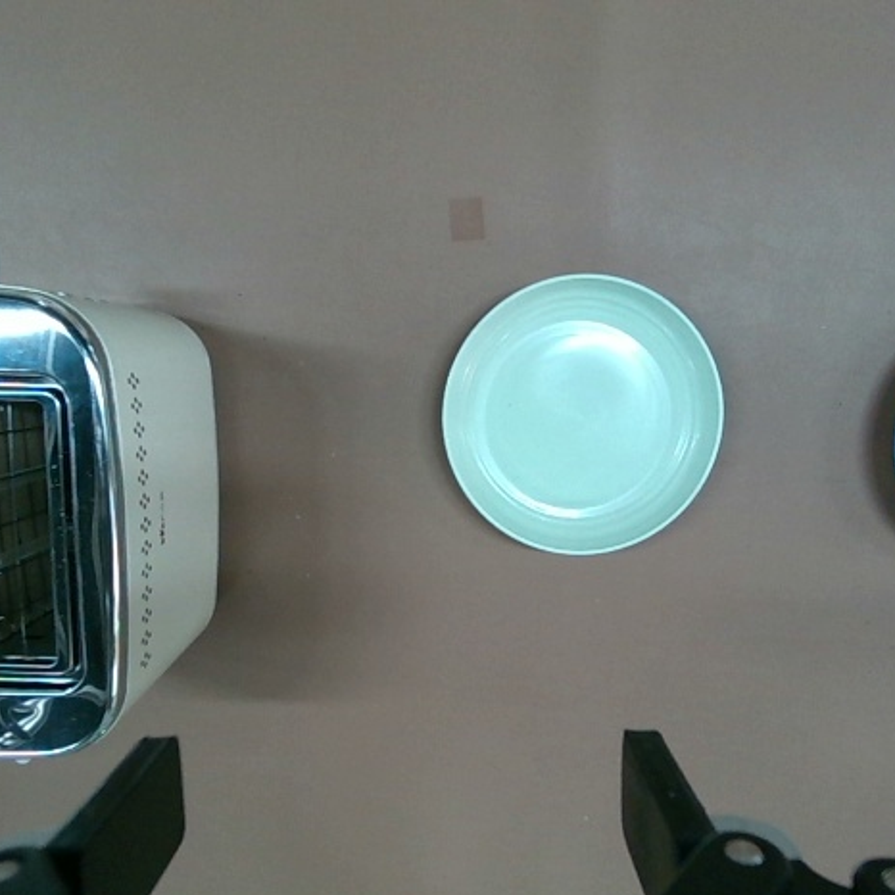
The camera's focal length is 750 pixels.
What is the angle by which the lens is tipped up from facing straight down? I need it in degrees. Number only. 6
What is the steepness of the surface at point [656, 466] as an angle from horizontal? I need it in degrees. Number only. 12
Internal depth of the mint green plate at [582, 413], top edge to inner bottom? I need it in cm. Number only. 1.3
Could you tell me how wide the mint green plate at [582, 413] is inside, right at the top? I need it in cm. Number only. 18.4
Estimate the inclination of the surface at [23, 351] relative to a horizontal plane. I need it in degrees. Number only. 3
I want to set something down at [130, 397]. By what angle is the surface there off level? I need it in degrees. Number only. 87
